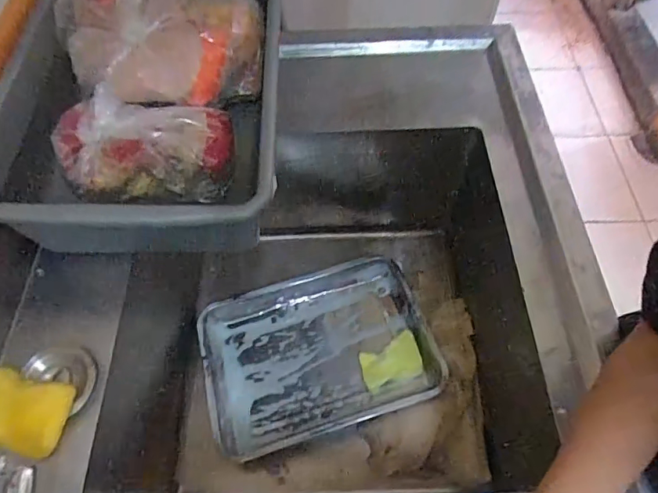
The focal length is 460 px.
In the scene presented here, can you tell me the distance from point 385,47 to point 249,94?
286 mm

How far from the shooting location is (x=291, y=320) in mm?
866

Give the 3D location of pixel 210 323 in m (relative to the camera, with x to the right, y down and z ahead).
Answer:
(-0.221, 0.144, 0.856)

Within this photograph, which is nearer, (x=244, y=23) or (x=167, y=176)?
(x=167, y=176)

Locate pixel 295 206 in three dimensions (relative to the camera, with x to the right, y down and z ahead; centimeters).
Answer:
(-6.4, -7.7, 88.0)

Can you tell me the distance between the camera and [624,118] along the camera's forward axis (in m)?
1.770

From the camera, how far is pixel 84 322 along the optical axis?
712mm

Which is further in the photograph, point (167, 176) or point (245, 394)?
point (245, 394)

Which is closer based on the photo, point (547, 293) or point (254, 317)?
point (547, 293)

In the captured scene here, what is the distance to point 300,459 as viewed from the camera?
0.753 m

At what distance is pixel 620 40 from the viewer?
187.1cm

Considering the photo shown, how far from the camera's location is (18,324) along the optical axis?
0.658 meters

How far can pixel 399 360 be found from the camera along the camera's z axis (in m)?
0.776

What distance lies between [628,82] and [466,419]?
5.568 ft

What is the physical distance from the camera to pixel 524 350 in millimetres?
737

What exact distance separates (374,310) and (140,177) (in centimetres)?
48.5

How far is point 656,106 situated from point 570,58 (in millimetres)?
379

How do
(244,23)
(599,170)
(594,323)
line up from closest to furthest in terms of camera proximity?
(594,323), (244,23), (599,170)

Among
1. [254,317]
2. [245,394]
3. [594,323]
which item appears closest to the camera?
[594,323]

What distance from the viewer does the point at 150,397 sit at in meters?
0.756

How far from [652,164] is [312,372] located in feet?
5.144

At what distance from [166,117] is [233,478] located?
571 millimetres

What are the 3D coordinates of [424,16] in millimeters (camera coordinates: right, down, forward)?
(244, -588, 1181)
